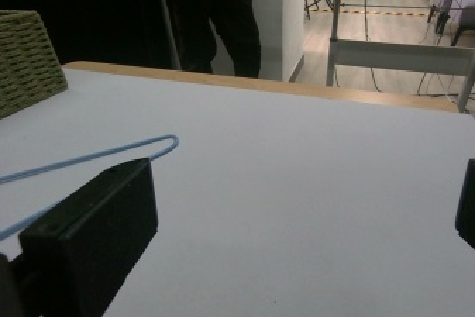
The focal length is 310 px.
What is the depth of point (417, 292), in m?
0.212
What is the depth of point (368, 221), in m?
0.266
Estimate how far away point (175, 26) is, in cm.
135.8
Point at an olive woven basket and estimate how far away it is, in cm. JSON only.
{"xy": [20, 72], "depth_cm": 43.8}
